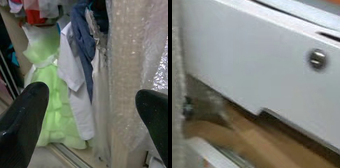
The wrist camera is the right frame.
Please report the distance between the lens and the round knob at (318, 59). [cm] 28.7 centimeters
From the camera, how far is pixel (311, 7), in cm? 29.3 centimeters
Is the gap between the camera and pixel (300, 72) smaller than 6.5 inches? no
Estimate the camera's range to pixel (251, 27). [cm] 31.6 centimeters
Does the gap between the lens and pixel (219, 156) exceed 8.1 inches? yes
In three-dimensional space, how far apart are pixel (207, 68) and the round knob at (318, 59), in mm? 160 millimeters
